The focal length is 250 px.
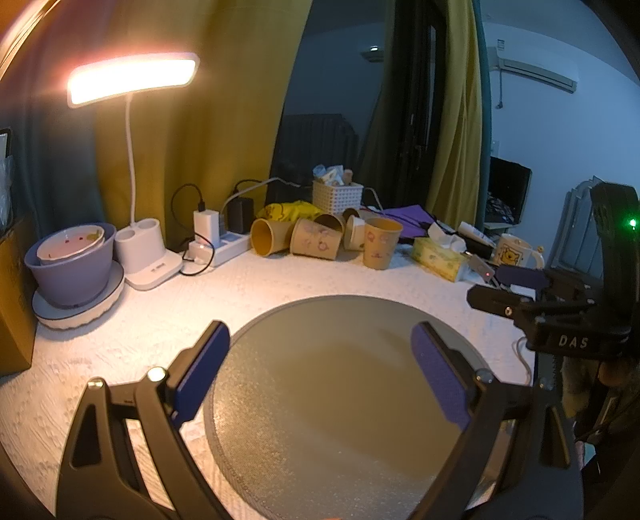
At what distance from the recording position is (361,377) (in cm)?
22.1

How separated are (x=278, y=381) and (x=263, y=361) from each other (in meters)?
0.03

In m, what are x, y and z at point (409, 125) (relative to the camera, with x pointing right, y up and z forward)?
(0.438, 0.644, 0.997)

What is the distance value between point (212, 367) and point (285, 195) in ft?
1.97

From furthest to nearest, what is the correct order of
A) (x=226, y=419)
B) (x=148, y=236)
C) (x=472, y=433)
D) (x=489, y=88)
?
(x=489, y=88)
(x=148, y=236)
(x=226, y=419)
(x=472, y=433)

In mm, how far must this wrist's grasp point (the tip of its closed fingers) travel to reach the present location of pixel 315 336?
152

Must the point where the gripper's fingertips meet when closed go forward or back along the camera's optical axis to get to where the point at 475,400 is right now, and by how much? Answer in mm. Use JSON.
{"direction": "back", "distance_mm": 72}

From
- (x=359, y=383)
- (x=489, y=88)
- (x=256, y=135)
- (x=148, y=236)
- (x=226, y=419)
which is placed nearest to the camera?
(x=226, y=419)

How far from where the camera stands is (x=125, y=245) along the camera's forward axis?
0.29 meters

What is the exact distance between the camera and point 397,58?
0.90 meters

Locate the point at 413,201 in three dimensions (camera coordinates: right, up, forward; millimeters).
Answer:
(483, 292, 1153)

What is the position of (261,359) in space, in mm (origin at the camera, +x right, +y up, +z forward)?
(-58, -102, 230)

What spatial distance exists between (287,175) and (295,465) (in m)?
0.73

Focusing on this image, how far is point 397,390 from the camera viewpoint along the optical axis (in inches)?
8.14

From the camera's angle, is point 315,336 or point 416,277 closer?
point 315,336

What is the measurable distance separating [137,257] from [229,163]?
0.777ft

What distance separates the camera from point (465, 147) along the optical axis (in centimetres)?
96.0

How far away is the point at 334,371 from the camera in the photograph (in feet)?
0.74

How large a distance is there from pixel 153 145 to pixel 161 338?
11.16 inches

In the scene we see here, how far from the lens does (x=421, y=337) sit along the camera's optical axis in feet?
0.33

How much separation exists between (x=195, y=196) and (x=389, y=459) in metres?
0.47

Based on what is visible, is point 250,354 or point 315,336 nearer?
point 250,354

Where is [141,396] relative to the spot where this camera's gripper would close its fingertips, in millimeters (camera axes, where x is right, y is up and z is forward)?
(-57, -10, -76)

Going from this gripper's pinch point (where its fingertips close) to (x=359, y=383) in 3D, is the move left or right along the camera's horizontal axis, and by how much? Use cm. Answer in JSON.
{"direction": "right", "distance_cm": 4.0}

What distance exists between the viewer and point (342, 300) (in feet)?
1.12

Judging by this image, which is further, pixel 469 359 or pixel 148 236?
pixel 148 236

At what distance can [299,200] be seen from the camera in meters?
0.64
